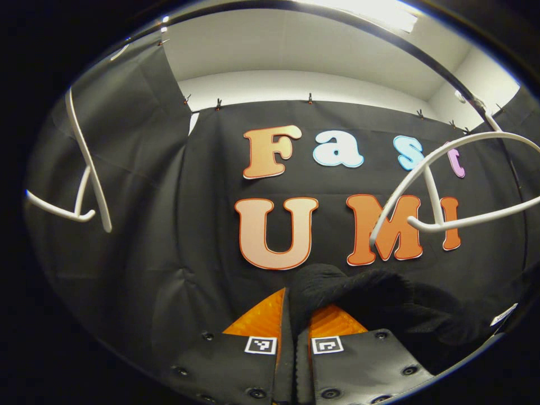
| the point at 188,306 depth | 594 mm |
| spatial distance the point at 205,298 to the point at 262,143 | 877 mm |
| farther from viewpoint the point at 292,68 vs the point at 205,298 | the point at 292,68 |
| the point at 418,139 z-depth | 707 mm |
